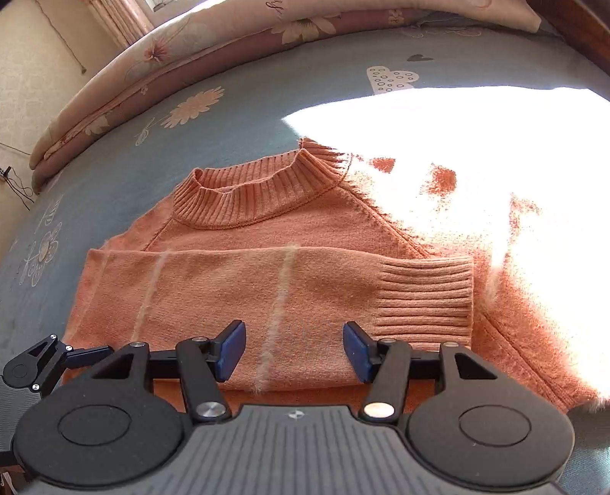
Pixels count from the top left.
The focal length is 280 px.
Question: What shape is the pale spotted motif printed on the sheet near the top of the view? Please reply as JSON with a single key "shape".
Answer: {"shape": "heart"}

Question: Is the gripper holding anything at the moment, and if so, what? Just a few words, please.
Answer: Nothing between its fingers

Question: How much is the distance from pixel (507, 329) to pixel (100, 301) (inches)? Answer in JSON.
Answer: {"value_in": 14.7}

Question: Please compute the straight-line distance between the folded-over sleeve located at (275, 300) and pixel (98, 185). I need it in inches. Answer in JSON.
Answer: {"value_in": 21.2}

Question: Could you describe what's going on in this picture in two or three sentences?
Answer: A knitted garment in an orange-pink shade lies on a blue-grey bedsheet decorated with flowers, with one sleeve folded across its front. A robot gripper with dark, blue-tipped fingers reaches in from the bottom of the view. Bright light washes out much of the right side, and pinkish bedding is bunched up at the back.

